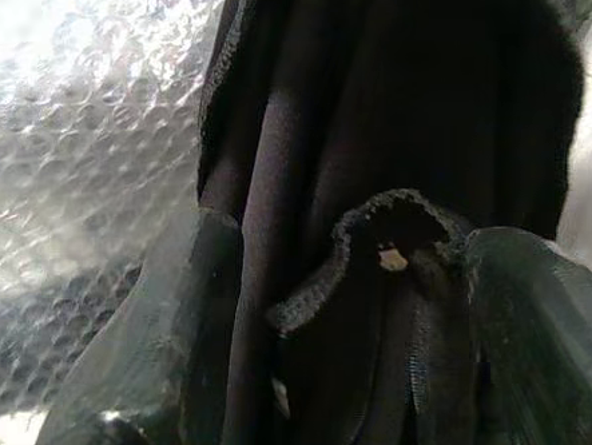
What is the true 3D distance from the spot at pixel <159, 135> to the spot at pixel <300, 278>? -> 7.6cm
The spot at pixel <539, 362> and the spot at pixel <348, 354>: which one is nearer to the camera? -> the spot at pixel <539, 362>
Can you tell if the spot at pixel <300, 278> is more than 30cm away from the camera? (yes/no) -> no
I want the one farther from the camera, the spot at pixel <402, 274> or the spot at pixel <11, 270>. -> the spot at pixel <11, 270>
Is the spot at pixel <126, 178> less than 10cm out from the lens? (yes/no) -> no
